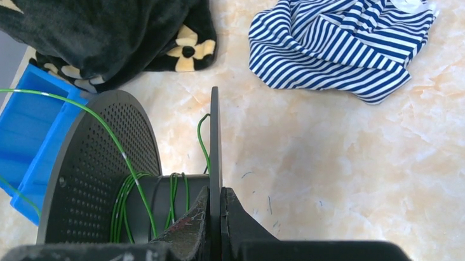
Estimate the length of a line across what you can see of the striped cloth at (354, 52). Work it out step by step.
True size ≈ 21.3 cm
Endpoints: (250, 52), (418, 52)
Size in the image = 418 − 250 = 168 px
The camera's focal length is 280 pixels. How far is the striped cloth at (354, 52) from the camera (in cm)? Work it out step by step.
Distance from the camera = focal length × true size / size in the image = 280 × 21.3 / 168 = 35.5 cm
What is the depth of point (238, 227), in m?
0.089
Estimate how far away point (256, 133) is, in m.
0.407
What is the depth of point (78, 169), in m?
0.124
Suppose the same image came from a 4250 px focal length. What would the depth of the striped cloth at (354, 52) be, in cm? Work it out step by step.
Distance from the camera = focal length × true size / size in the image = 4250 × 21.3 / 168 = 538.8 cm
